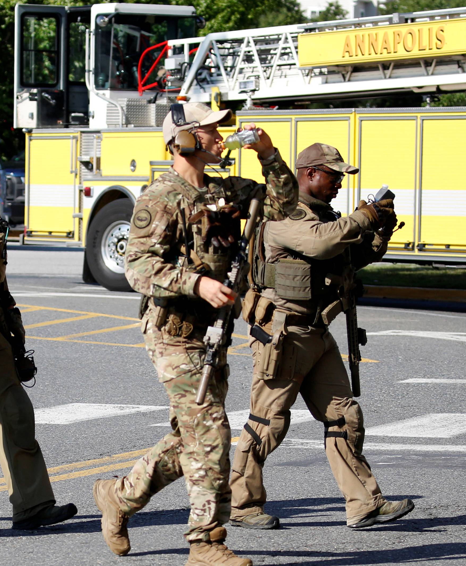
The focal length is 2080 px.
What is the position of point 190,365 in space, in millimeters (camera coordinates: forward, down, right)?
(7984, 316, -165)

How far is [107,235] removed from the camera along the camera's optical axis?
2835cm

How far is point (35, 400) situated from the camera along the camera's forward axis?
1509 cm

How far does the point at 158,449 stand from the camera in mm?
8279

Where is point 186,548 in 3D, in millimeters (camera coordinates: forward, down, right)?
(8809, 1124, -195)

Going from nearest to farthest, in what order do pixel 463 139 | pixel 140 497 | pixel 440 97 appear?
pixel 140 497 → pixel 463 139 → pixel 440 97

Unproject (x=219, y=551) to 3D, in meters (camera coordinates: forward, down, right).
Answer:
(8.05, 1.04, -0.05)

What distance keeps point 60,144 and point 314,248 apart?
2139 centimetres

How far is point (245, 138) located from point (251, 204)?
267 mm

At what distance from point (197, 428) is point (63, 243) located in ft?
74.4

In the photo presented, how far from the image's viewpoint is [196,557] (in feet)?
26.5

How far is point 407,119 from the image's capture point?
81.9ft

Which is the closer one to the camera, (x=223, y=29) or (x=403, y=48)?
(x=403, y=48)

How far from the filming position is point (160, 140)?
28.2 meters

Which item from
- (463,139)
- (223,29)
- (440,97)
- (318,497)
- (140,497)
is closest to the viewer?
(140,497)

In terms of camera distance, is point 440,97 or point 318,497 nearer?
point 318,497

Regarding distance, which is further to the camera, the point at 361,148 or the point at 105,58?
the point at 105,58

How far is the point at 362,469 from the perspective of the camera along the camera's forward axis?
379 inches

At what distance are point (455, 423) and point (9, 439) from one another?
5.07m

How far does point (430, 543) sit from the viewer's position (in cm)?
906

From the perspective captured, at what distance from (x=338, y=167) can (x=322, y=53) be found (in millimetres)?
17921

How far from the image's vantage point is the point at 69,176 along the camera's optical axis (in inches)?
1192

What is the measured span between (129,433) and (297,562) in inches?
184
